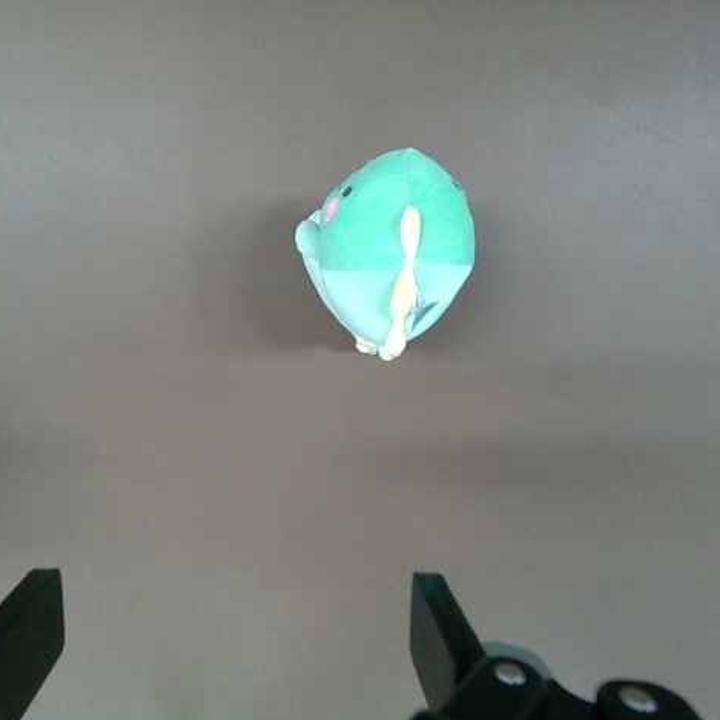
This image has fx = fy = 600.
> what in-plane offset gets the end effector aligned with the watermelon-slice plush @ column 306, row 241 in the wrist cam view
I don't see a watermelon-slice plush.
